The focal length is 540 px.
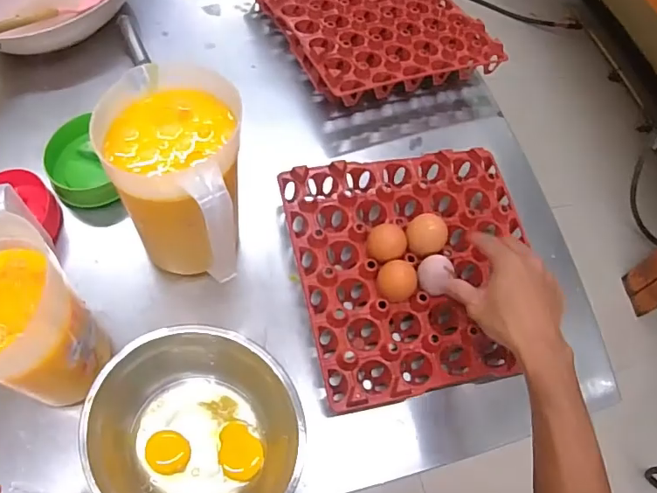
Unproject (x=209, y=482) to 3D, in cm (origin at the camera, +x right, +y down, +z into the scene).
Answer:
(-12.1, 24.1, 50.6)

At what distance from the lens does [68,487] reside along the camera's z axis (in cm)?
49.3

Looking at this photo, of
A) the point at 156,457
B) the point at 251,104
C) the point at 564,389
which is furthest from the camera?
the point at 251,104

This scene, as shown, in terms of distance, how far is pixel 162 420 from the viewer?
52.8cm

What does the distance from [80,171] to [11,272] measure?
0.273 meters

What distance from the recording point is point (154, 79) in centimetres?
48.5

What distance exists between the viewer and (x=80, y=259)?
2.033ft

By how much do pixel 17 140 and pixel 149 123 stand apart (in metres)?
0.357

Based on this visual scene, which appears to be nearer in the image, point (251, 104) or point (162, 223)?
point (162, 223)

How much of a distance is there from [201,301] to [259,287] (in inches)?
2.72

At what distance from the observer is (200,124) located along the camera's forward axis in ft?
1.583

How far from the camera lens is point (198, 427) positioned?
52.8 centimetres

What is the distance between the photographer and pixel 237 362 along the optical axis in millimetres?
523

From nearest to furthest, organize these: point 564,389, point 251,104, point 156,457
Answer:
point 564,389 → point 156,457 → point 251,104

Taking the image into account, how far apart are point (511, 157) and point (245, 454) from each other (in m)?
0.552

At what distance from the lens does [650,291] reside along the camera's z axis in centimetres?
155.5

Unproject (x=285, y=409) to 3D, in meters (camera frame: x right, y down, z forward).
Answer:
(-0.043, 0.165, 0.530)

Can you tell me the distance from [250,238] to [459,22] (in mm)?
474

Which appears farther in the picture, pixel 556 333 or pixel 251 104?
pixel 251 104

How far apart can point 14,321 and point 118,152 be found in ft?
0.588

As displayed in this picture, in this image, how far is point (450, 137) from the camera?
753 millimetres

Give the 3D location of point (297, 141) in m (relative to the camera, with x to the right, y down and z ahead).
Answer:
(-0.041, -0.145, 0.733)
